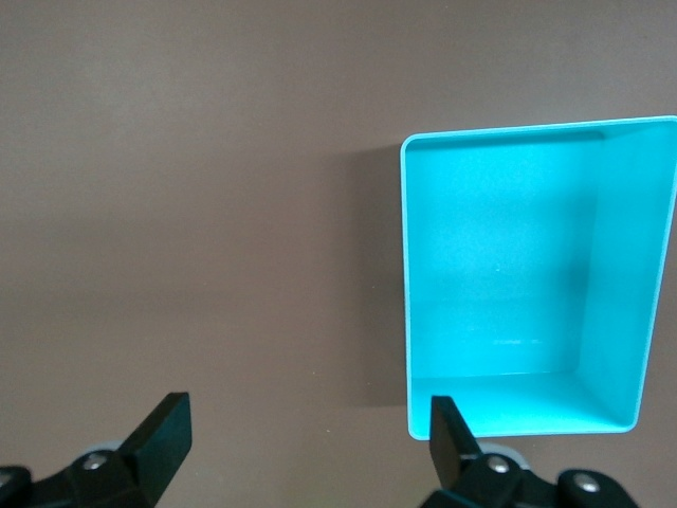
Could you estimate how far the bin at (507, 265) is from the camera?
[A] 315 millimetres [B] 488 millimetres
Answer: [B]
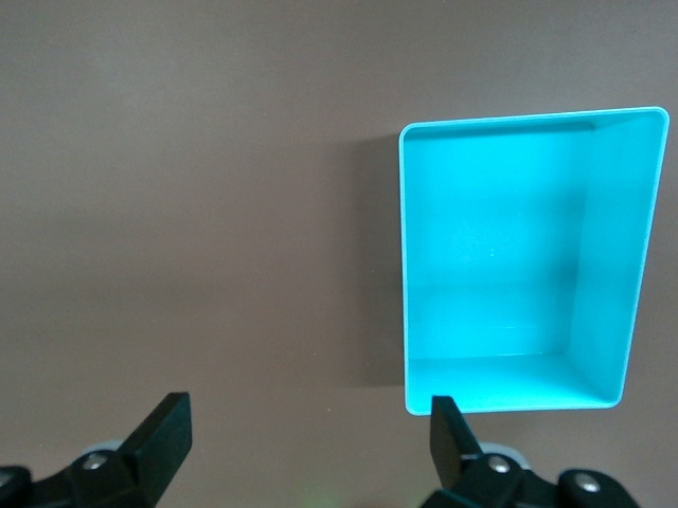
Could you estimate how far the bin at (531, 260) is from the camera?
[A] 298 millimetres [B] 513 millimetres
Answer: [B]
